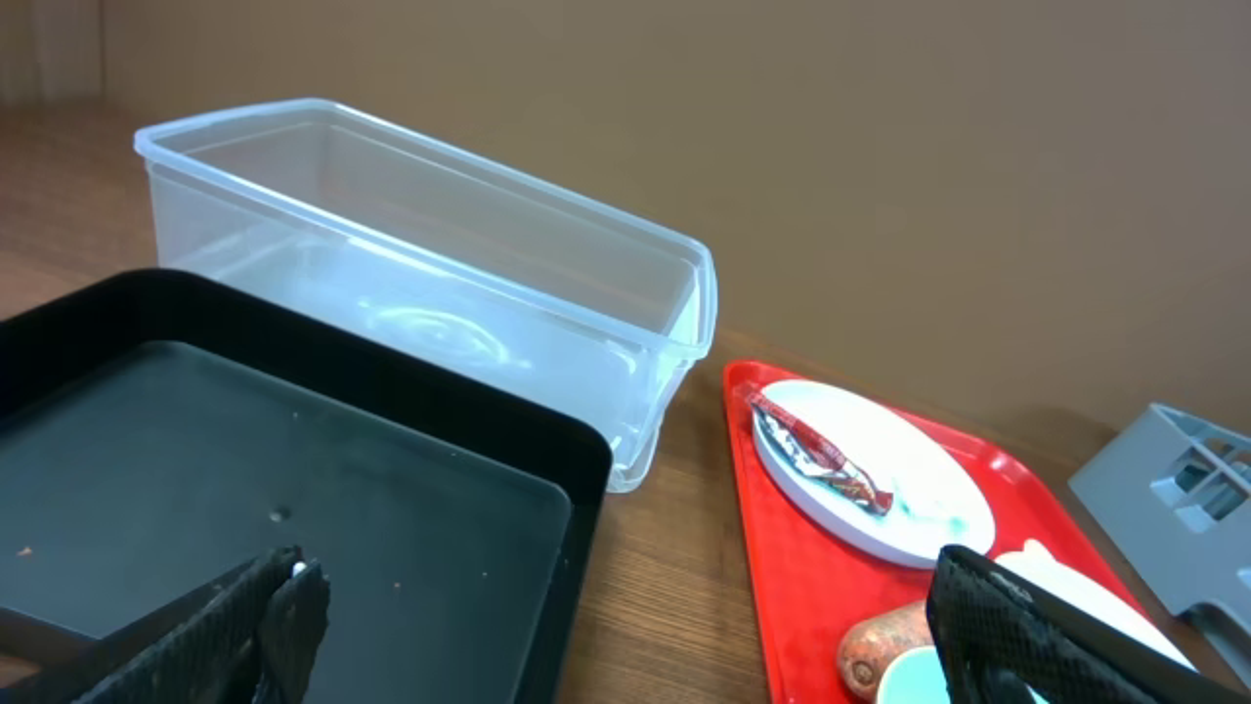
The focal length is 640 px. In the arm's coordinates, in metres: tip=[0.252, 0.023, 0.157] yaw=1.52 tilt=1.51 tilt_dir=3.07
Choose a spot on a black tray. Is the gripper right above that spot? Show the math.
Black tray: at (223, 433)
Where the gripper would land: below the image
Error right in the image ≈ -0.146 m
Error up in the image ≈ 0.182 m
Image right, in the arm's axes = (cos(yaw), sin(yaw)) = (cos(1.52), sin(1.52)) = (0.051, 0.999)
Image up, in the arm's axes = (-sin(yaw), cos(yaw)) = (-0.999, 0.051)
Move = error right * image right + error up * image up = -0.146 * (0.051, 0.999) + 0.182 * (-0.999, 0.051) = (-0.189, -0.137) m
Goal = tip + move = (0.252, 0.023) + (-0.189, -0.137) = (0.063, -0.114) m
Length of the move = sqrt((-0.189)^2 + (-0.137)^2) = 0.233 m
Lined up (within 0.02 m)? 0.233 >= 0.02, so no
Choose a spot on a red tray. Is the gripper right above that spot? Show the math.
Red tray: at (823, 585)
Where the gripper would land: below the image
Error right in the image ≈ 0.183 m
Error up in the image ≈ 0.185 m
Image right, in the arm's axes = (cos(yaw), sin(yaw)) = (cos(1.52), sin(1.52)) = (0.051, 0.999)
Image up, in the arm's axes = (-sin(yaw), cos(yaw)) = (-0.999, 0.051)
Move = error right * image right + error up * image up = 0.183 * (0.051, 0.999) + 0.185 * (-0.999, 0.051) = (-0.175, 0.192) m
Goal = tip + move = (0.252, 0.023) + (-0.175, 0.192) = (0.077, 0.215) m
Length of the move = sqrt((-0.175)^2 + 0.192^2) = 0.260 m
Lined up (within 0.02 m)? 0.260 >= 0.02, so no
